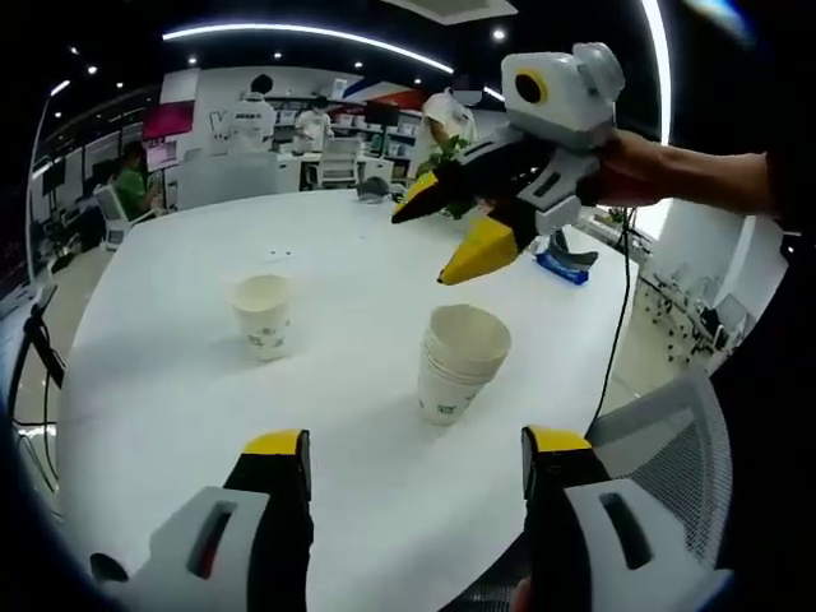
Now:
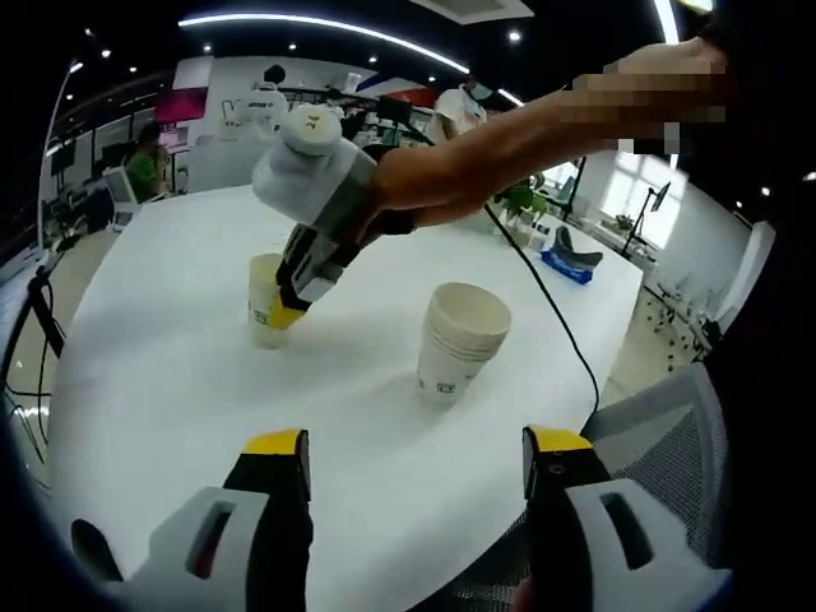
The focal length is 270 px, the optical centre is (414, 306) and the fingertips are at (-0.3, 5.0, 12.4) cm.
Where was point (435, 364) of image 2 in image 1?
[434, 387]
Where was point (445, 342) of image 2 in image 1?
[443, 368]
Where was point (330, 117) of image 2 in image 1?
[318, 126]
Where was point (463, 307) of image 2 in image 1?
[461, 334]
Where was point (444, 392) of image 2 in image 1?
[444, 412]
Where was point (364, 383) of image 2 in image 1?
[363, 405]
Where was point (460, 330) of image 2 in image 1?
[458, 357]
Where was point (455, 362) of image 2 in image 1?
[454, 386]
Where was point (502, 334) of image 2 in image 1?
[501, 357]
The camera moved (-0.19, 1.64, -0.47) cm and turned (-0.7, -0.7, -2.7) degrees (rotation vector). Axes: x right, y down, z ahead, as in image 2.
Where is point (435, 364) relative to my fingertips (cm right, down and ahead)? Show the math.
Same point in image 1: (434, 387)
Lens distortion: too large to triangulate
Estimated depth ~ 23.4 cm
Right of the camera = (x - centre x) * depth / focal length = (435 - 414) * 23.4 / 270 = 1.8 cm
Down from the camera = (y - centre y) * depth / focal length = (364 - 306) * 23.4 / 270 = 5.0 cm
Offset = (right, down, depth) - fingertips = (1.8, 5.0, 23.4) - (-0.3, 5.0, 12.4) = (2.1, 0.0, 11.0) cm
Between the fingers? no
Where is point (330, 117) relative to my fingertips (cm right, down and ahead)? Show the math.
Same point in image 1: (318, 126)
Lens distortion: too large to triangulate
Estimated depth ~ 13.1 cm
Right of the camera ~ -5.2 cm
Down from the camera ~ -11.6 cm
Offset = (right, down, depth) - fingertips = (-5.2, -11.6, 13.1) - (-0.3, 5.0, 12.4) = (-4.9, -16.6, 0.7) cm
Between the fingers? no
